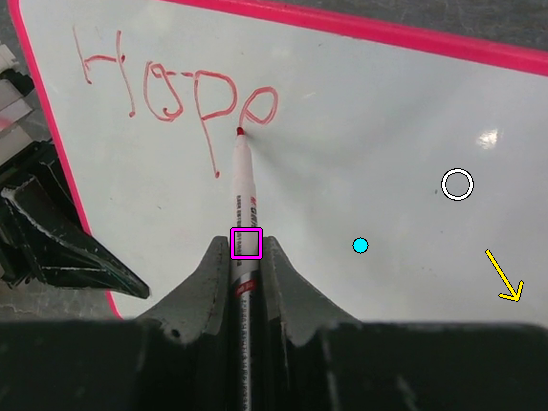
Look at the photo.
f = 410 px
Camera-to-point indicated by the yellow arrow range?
19.0 cm
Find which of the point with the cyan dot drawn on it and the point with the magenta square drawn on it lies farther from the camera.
the point with the cyan dot drawn on it
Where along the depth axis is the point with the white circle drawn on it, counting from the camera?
16.3 cm
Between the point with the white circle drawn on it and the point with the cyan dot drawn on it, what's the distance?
5.6 cm
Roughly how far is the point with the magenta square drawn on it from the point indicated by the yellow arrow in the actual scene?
13.6 cm
